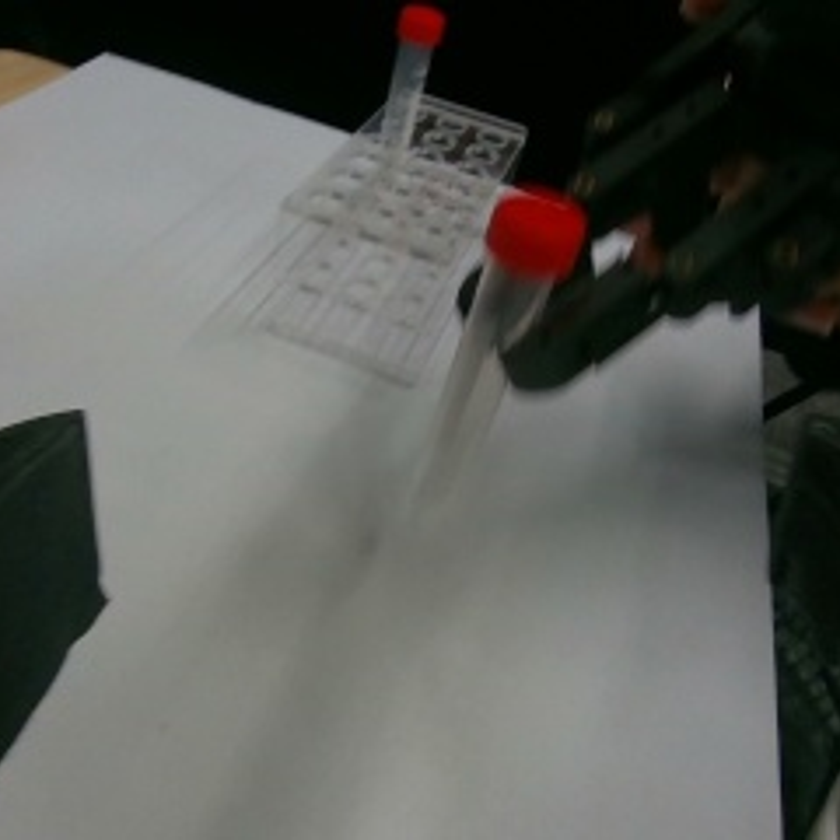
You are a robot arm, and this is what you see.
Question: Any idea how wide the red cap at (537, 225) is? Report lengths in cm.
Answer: roughly 2.1 centimetres

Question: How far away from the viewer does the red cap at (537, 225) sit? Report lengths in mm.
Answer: roughly 171 millimetres

